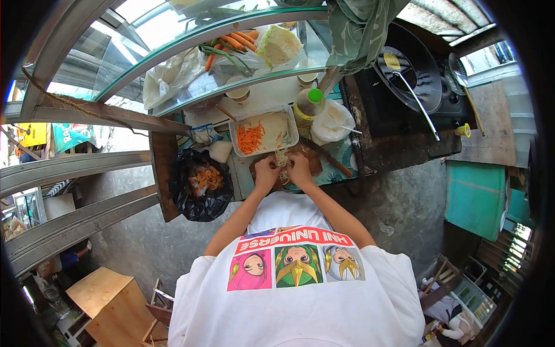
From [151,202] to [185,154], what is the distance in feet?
0.605

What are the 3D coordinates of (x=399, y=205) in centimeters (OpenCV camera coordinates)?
(118.4, 24.3, 131.0)

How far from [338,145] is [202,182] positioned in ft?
1.603

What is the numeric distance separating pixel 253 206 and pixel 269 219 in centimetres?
5.6

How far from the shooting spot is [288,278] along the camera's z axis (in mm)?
221

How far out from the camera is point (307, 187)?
0.464 metres

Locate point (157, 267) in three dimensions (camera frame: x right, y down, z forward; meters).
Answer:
(-1.305, 1.019, 1.556)

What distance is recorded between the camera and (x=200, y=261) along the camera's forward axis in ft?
1.025

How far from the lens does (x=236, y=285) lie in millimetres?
213

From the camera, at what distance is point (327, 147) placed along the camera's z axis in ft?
1.900

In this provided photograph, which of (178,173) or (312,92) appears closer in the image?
(312,92)

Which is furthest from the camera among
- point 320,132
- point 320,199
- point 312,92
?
point 320,132

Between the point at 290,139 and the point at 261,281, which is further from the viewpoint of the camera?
the point at 290,139

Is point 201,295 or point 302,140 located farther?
point 302,140

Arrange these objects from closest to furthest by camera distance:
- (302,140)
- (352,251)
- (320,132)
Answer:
(352,251) < (320,132) < (302,140)

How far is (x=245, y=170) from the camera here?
0.612 metres

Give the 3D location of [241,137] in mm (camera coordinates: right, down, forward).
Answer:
(-95, -135, 565)

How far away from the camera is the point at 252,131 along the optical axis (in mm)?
568

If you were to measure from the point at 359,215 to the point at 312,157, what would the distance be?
1.117 m

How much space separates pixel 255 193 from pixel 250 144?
7.16 inches

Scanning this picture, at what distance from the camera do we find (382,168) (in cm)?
57.3

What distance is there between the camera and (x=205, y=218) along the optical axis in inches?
20.48

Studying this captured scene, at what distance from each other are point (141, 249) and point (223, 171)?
183.9 centimetres
